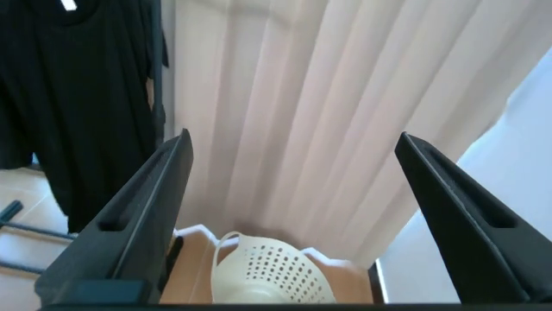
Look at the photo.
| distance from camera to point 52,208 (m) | 1.230 |
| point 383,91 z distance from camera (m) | 0.798 |
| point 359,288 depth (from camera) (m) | 1.204 |
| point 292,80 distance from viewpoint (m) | 0.825 |
